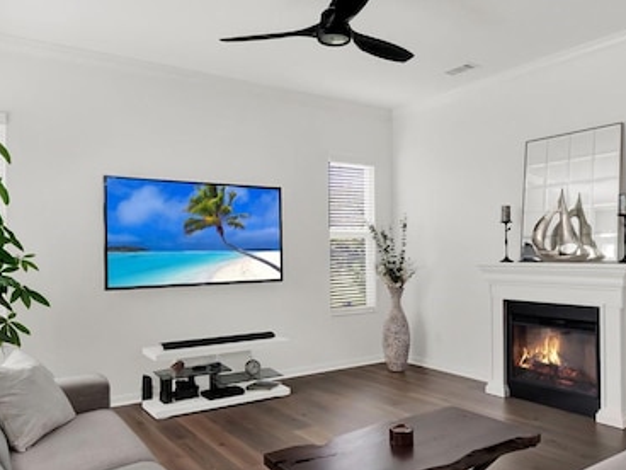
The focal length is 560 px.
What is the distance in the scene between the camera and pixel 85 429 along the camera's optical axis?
2570mm

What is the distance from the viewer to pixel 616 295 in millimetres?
3758

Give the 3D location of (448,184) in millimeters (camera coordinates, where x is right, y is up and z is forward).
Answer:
(1358, 500, 5515)

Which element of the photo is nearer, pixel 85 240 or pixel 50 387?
pixel 50 387

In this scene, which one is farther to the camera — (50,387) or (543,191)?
(543,191)

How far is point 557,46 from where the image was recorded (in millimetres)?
4249

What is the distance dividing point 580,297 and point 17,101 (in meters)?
4.40

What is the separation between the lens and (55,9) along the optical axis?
12.2 feet

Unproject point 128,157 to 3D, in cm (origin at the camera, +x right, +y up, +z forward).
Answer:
(-149, 63, 470)

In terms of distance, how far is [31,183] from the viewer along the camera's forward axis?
14.2ft

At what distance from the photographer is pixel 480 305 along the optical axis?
514 cm

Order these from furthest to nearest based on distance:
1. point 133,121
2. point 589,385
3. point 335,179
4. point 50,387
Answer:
point 335,179, point 133,121, point 589,385, point 50,387

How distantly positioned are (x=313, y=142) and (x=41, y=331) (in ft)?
9.64

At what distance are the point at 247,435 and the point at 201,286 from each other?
1.58 metres

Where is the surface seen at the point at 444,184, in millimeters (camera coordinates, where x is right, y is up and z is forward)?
(1333, 503, 5552)

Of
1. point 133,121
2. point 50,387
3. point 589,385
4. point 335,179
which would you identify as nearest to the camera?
point 50,387

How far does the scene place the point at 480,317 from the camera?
202 inches

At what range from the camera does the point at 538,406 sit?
425cm

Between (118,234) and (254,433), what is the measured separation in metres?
1.94

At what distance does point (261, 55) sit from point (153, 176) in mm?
1343

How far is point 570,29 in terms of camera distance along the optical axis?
391 cm

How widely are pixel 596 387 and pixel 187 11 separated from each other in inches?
152
